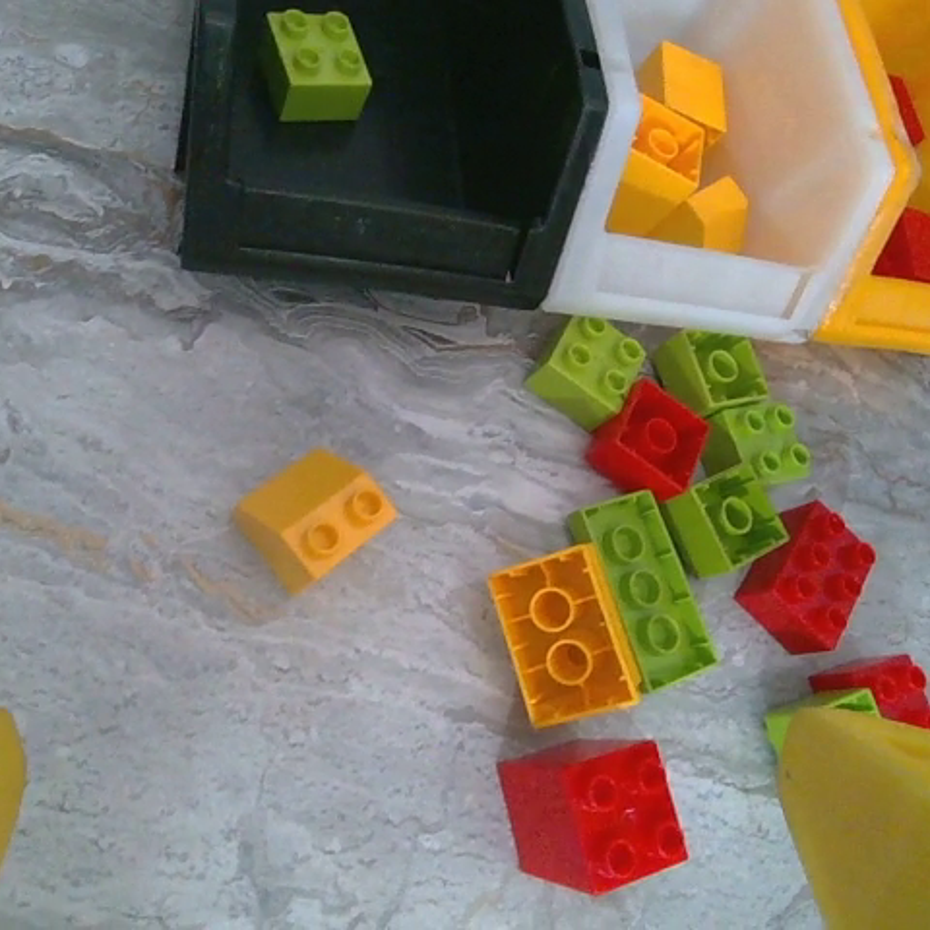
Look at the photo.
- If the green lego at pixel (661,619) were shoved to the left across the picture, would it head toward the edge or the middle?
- the middle
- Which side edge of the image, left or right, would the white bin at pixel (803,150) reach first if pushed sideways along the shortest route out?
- right
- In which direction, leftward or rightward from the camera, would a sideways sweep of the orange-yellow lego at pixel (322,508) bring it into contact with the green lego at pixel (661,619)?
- rightward
